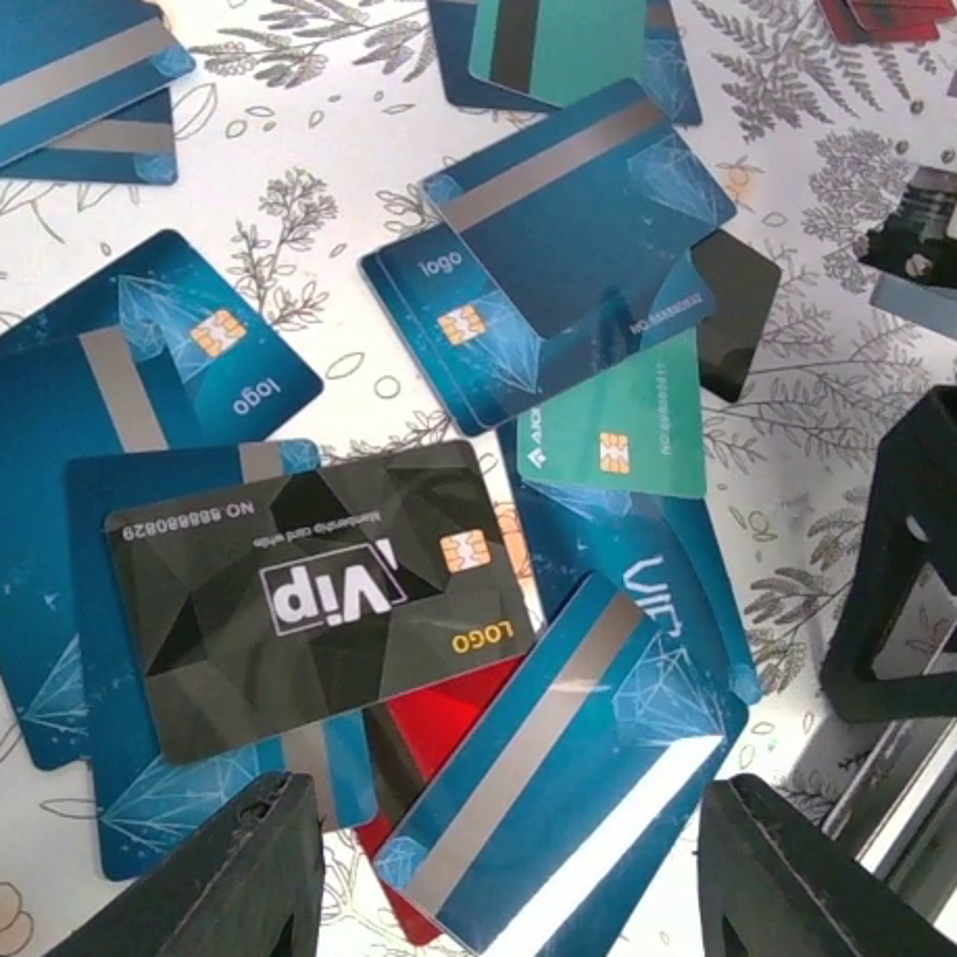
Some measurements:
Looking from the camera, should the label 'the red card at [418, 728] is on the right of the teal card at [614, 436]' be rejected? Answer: yes
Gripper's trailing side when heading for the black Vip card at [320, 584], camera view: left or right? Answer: right
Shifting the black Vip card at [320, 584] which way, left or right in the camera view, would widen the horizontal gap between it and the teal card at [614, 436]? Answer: left
